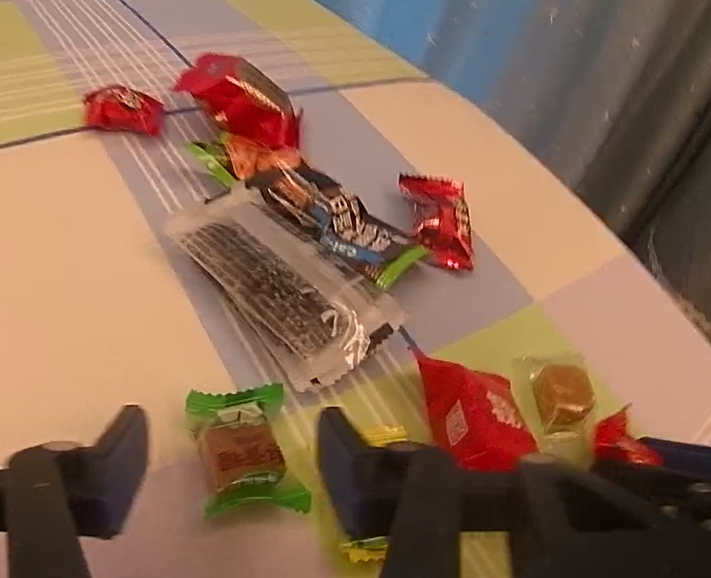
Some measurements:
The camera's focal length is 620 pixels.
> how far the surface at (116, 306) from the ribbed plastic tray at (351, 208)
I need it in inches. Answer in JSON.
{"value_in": null}
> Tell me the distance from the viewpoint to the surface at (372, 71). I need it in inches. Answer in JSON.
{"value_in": 15.6}
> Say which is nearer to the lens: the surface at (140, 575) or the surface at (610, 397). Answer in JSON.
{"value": "surface at (140, 575)"}
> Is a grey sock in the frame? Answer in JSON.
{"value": false}
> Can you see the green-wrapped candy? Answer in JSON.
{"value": true}
